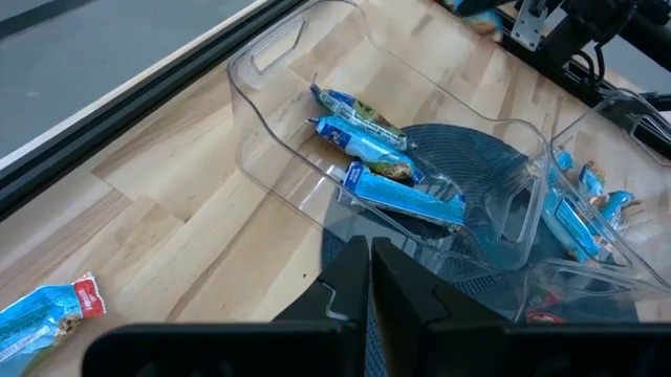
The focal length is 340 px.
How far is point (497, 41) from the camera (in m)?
0.585
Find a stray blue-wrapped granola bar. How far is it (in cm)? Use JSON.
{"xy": [40, 319], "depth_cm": 20.6}
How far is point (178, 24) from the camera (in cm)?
147.8
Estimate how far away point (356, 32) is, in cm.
47.3
